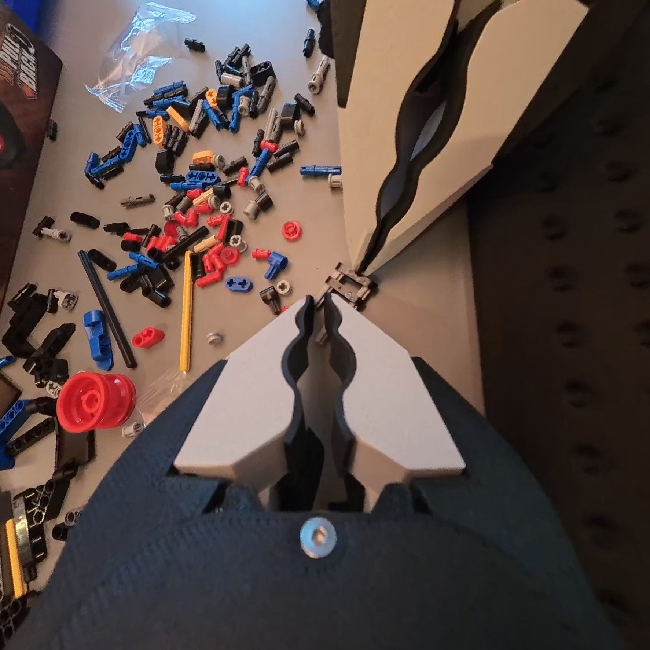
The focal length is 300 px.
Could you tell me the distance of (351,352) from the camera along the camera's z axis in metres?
0.10

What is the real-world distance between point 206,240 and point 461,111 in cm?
13.8

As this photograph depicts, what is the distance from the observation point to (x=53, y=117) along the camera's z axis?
24.2cm

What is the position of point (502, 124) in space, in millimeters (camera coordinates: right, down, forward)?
(59, -67, 102)

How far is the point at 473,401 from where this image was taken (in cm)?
12.9

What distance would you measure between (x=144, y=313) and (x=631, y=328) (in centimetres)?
23.0

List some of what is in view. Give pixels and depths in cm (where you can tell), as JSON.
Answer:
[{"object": "crumpled clear plastic bag", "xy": [142, 52]}, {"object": "grey table", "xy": [418, 323], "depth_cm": 14.2}]

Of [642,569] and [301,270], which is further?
[301,270]

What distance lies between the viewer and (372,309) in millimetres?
148

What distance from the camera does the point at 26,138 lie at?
0.23 meters

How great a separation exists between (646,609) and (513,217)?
0.14 meters

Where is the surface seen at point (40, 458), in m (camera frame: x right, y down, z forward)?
(-0.170, 0.080, 0.172)

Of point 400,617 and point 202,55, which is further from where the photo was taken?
point 202,55

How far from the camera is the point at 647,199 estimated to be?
0.374 ft

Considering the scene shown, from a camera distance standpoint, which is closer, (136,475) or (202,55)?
(136,475)

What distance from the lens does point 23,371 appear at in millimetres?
190

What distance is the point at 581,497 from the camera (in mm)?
98

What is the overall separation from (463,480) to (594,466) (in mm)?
74
